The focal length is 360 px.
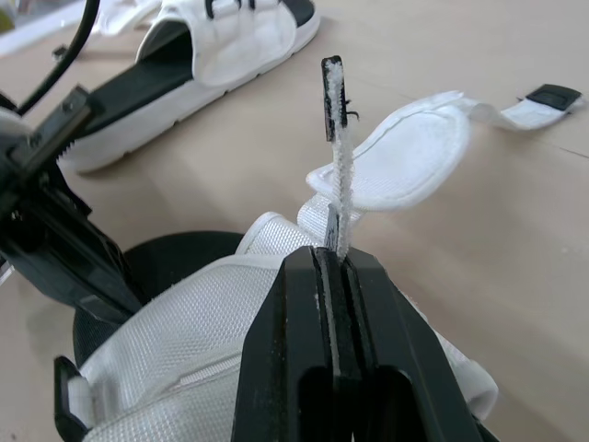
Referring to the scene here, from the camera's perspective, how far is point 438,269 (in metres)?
0.165

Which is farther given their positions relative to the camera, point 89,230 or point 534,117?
point 534,117

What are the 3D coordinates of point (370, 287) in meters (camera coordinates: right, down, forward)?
(0.014, 0.013, 0.070)

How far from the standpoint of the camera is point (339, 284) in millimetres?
74

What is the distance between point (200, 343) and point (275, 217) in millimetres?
59

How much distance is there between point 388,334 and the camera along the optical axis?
6.1 cm

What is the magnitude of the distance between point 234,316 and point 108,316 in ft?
0.218

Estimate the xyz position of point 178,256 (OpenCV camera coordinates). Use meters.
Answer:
(-0.056, 0.016, 0.171)

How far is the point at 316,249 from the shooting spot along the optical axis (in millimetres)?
86

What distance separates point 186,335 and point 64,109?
0.319ft

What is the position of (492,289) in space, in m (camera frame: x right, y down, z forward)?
(0.084, 0.029, 0.154)

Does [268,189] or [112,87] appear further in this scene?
[112,87]

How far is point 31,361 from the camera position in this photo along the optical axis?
17.3cm

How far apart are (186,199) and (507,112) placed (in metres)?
0.206

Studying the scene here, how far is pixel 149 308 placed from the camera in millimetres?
130

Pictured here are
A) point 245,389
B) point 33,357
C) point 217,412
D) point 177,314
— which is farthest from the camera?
point 33,357

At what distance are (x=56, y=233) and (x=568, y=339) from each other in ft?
0.665

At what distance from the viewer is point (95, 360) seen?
4.89 inches

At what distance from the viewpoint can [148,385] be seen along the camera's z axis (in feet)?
0.363

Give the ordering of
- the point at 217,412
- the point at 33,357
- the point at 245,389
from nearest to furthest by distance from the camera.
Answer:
the point at 245,389 < the point at 217,412 < the point at 33,357

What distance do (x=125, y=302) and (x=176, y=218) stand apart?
81 mm

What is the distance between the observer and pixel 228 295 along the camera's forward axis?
0.125m
